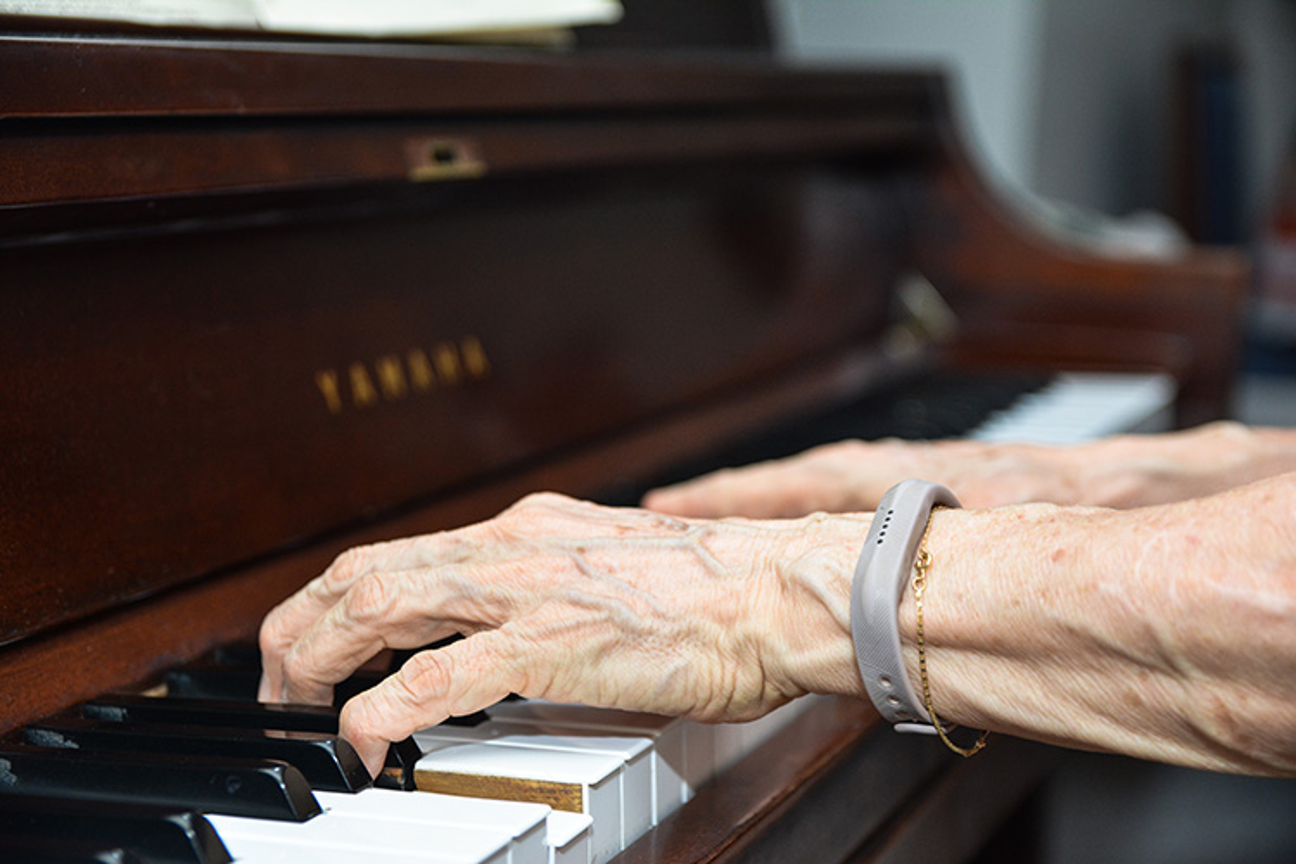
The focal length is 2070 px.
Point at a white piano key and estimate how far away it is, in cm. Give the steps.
Location: (574, 745)
Edges: (424, 730), (654, 790)
Size in the image = sqrt((654 - 424)**2 + (790 - 730)**2) = 238 px
Real size ~ 6.1 cm
Distance = focal length * real size / size in the image = 2070 * 6.1 / 238 = 53.1 cm
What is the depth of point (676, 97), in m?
0.811
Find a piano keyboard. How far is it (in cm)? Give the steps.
Location: (1084, 410)
Edges: (970, 432), (1174, 394)
Size in the image = sqrt((1174 - 970)**2 + (432 - 394)**2) = 208 px
Real size ~ 9.8 cm
Distance = focal length * real size / size in the image = 2070 * 9.8 / 208 = 97.5 cm
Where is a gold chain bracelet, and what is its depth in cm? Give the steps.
Location: (921, 650)
Edges: (933, 510), (956, 752)
Size in the image = sqrt((956 - 933)**2 + (752 - 510)**2) = 243 px
Real size ~ 6.4 cm
Distance = focal length * real size / size in the image = 2070 * 6.4 / 243 = 54.5 cm
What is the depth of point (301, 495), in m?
0.662
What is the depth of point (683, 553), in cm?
56.9
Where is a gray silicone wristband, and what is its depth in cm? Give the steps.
Location: (887, 598)
Edges: (883, 717), (902, 482)
Size in the image = sqrt((902 - 883)**2 + (717 - 482)**2) = 236 px
Real size ~ 6.2 cm
Distance = focal length * real size / size in the image = 2070 * 6.2 / 236 = 54.4 cm
